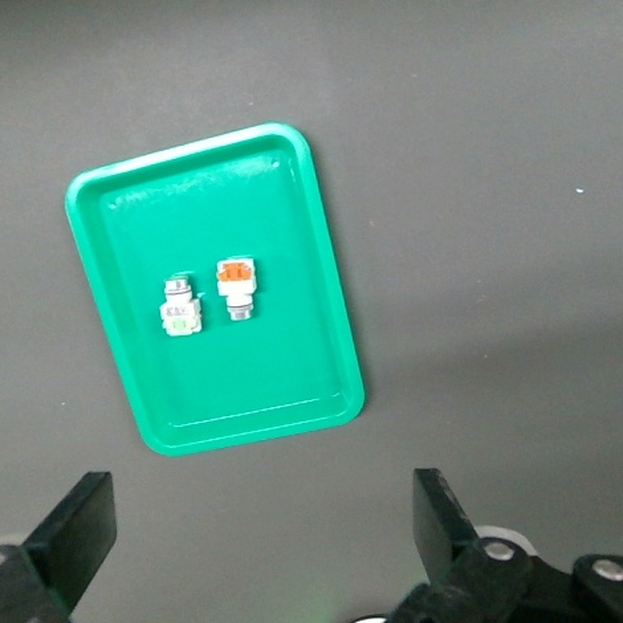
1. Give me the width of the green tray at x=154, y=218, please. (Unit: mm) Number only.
264
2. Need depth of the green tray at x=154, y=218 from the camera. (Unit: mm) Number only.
560
